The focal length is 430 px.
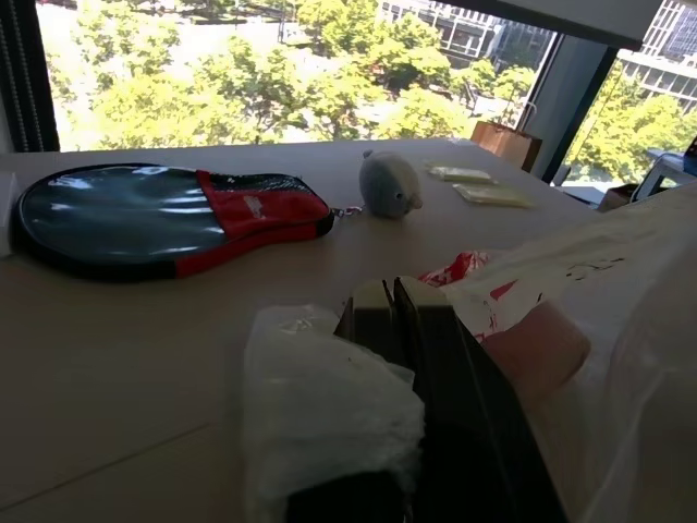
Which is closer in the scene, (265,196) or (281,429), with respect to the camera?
(281,429)

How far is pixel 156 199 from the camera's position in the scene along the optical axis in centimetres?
40.9

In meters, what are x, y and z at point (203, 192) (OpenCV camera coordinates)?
(-0.147, -0.073, 0.439)

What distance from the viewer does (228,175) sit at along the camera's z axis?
472 mm

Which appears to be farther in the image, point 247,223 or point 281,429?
point 247,223

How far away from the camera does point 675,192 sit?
166 mm

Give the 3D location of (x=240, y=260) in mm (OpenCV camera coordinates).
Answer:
(-99, -3, 397)

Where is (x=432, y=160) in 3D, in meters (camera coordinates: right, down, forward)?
(0.151, -0.185, 0.771)

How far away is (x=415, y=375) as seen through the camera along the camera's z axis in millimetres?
67

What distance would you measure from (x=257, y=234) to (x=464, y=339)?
0.36 meters

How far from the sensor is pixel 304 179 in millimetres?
547

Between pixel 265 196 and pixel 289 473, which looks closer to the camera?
pixel 289 473

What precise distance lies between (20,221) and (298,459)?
1.267 feet

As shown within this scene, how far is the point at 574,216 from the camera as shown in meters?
0.72

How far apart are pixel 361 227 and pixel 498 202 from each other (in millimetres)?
291

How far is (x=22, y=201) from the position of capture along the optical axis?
1.200 ft

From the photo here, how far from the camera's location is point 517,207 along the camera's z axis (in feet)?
2.24

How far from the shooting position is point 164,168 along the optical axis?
1.505 feet

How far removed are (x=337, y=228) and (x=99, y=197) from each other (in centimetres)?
23.3

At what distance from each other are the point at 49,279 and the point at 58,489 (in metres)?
0.18
